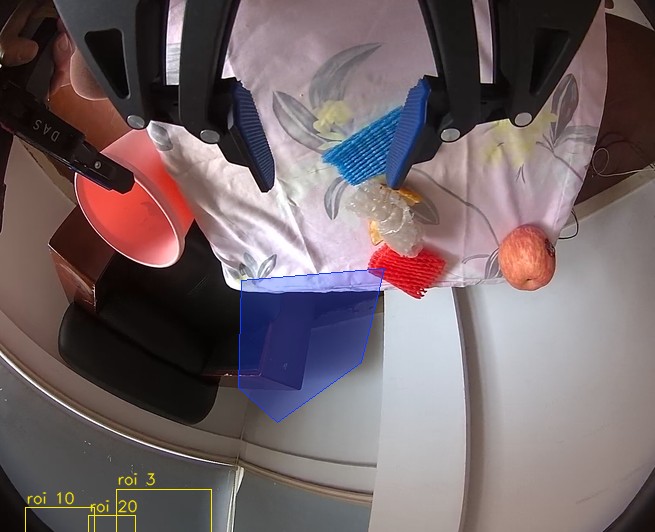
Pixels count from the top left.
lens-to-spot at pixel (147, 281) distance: 31 inches
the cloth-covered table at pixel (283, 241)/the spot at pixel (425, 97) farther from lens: the cloth-covered table at pixel (283, 241)
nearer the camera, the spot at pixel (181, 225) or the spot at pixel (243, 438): the spot at pixel (181, 225)
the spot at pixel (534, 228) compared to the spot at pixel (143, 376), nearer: the spot at pixel (534, 228)
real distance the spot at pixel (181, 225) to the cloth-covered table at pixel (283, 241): 6 inches
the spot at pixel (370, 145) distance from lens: 9 inches
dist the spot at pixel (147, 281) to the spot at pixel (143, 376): 18 inches
